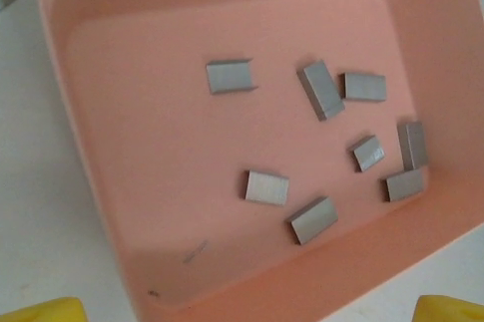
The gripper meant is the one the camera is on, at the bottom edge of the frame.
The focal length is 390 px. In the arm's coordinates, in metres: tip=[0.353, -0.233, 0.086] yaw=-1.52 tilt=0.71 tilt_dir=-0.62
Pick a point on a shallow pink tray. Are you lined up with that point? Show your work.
Shallow pink tray: at (141, 7)
Spot straight below the gripper: (168, 274)
Error right in the picture ≈ -0.013 m
Error up in the picture ≈ 0.102 m
Picture right, in the arm's axes = (cos(yaw), sin(yaw)) = (cos(-1.52), sin(-1.52)) = (0.051, -0.999)
Picture up, in the arm's axes = (-sin(yaw), cos(yaw)) = (0.999, 0.051)
Move = error right × picture right + error up × picture up = -0.013 × (0.051, -0.999) + 0.102 × (0.999, 0.051) = (0.101, 0.018) m
New position = tip + move = (0.353, -0.233) + (0.101, 0.018) = (0.454, -0.215) m
Length of the move = √(0.101² + 0.018²) = 0.103 m
Lined up (within 0.02 m)? 0.103 ≥ 0.02, so no
